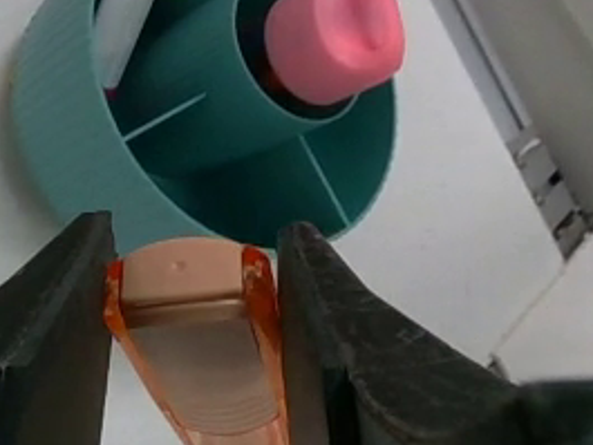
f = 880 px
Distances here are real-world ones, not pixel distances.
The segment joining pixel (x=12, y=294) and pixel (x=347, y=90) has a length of 8.3 inches.
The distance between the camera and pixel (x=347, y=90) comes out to 11.9 inches.
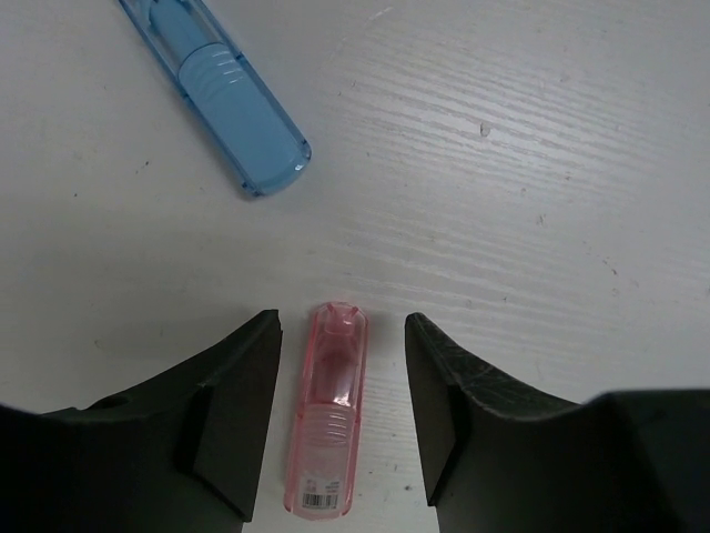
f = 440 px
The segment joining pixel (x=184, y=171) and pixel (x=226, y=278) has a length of 1.6 inches.
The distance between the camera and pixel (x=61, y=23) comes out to 5.6 inches.
